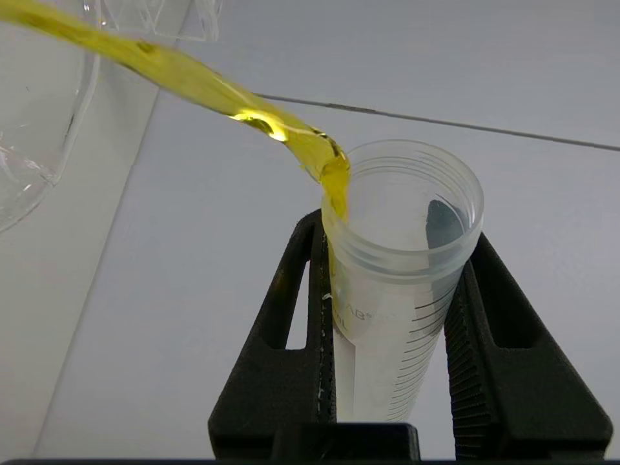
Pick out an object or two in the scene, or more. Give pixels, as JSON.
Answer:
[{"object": "clear test tube", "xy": [394, 270]}]

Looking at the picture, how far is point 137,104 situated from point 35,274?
16.4 cm

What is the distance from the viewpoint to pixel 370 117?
38.0cm

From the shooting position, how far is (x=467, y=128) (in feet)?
1.222

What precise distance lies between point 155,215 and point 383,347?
24.8 centimetres

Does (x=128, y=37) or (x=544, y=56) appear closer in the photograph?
(x=128, y=37)

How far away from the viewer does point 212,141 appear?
367mm

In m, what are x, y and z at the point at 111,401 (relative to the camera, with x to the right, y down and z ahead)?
(-0.130, 0.112, 0.288)

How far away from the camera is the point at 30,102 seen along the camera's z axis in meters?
0.237

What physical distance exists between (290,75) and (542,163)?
0.242m

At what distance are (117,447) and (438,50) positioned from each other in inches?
16.62

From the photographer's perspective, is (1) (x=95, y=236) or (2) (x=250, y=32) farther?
(2) (x=250, y=32)

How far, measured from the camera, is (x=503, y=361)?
9.8 cm

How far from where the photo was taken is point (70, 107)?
0.272 m

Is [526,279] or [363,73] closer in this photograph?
[526,279]

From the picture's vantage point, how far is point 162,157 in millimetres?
361

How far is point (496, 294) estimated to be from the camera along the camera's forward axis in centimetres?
12.4

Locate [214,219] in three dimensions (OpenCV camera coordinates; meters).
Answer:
(-0.074, -0.010, 0.339)
